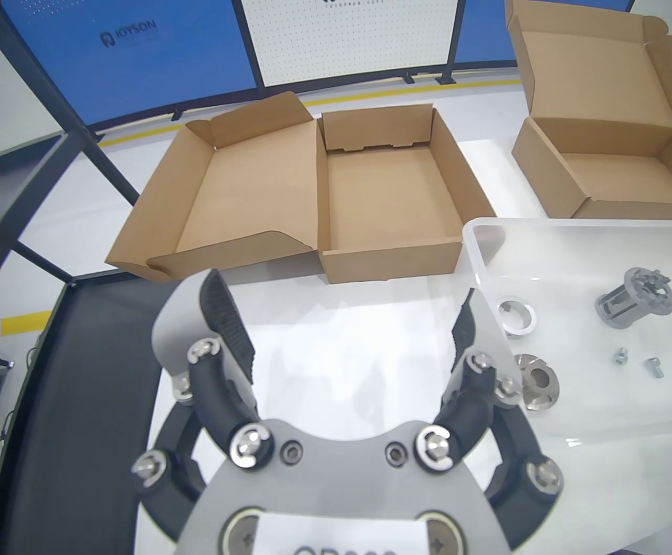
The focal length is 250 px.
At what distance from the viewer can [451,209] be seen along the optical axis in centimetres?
38.7

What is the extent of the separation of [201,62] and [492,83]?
168.1 centimetres

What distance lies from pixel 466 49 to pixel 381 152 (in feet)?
5.060

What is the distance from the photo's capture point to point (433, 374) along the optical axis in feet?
0.869

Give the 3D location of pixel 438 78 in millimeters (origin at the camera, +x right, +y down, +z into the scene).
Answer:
(652, -1242, 1490)

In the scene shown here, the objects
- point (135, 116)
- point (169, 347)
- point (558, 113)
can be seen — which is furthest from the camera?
point (135, 116)

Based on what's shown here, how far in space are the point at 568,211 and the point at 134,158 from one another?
1937 millimetres

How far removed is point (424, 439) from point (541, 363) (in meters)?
0.281

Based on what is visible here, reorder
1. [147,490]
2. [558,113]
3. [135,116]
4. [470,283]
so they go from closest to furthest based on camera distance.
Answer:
1. [147,490]
2. [470,283]
3. [558,113]
4. [135,116]

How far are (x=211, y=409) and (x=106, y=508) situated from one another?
0.543 meters

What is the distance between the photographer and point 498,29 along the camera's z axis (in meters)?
1.258

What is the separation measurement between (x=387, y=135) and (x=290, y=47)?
1281mm

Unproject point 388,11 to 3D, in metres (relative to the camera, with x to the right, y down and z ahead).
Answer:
(0.278, -1.337, 1.159)

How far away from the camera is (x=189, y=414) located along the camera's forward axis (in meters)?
0.081

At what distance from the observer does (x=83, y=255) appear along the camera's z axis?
973 mm

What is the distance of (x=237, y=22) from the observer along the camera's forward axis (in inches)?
45.07

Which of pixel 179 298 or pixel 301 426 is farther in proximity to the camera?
pixel 301 426

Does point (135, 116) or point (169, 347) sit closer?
point (169, 347)

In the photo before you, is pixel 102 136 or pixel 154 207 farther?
pixel 102 136

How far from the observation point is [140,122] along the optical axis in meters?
1.641

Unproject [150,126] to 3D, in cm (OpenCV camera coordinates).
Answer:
(-123.9, -103.5, 162.1)

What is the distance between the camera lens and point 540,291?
306 millimetres

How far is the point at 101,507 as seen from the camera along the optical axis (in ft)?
1.169
